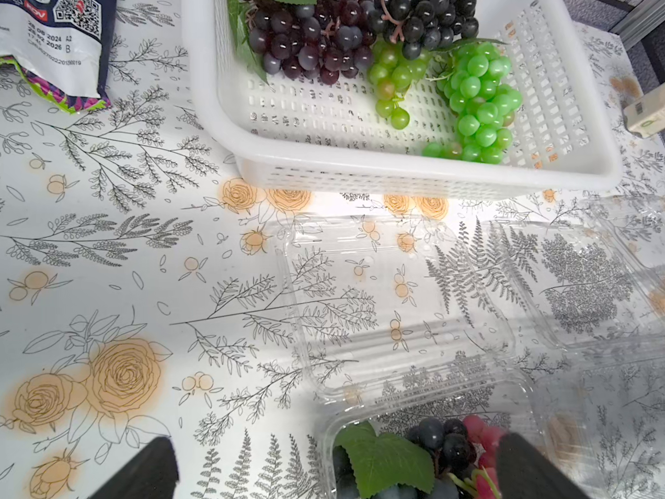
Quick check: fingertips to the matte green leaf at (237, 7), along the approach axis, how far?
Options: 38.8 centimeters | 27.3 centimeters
27.3 centimeters
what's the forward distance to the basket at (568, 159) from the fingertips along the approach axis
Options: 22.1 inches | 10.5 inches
10.5 inches
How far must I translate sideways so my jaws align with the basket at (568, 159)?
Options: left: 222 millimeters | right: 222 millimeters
right: 222 millimeters
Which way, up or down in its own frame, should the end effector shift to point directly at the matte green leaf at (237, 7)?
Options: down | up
up
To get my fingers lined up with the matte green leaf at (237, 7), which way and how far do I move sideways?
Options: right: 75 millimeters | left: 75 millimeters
left: 75 millimeters
